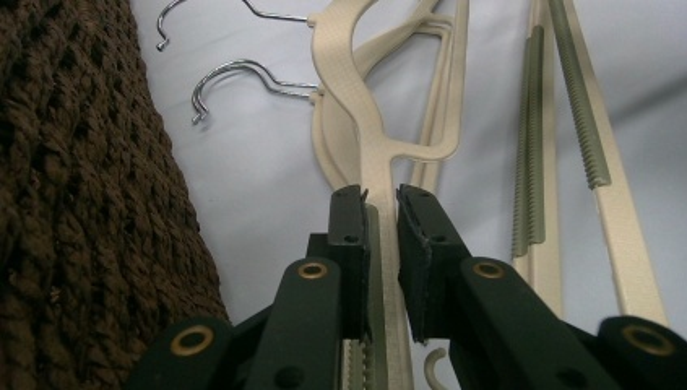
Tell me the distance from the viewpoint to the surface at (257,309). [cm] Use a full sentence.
Seen from the camera, the surface at (257,309) lies at a depth of 15.8 cm.
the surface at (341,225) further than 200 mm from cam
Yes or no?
no
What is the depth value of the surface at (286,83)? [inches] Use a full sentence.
The depth of the surface at (286,83) is 8.9 in.
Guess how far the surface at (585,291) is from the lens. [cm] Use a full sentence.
The camera is separated from the surface at (585,291) by 14.4 cm.
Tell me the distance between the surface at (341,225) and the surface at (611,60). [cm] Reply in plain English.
Straight-line distance, the surface at (341,225) to the surface at (611,60): 22.2 cm.
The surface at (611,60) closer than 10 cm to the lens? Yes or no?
no
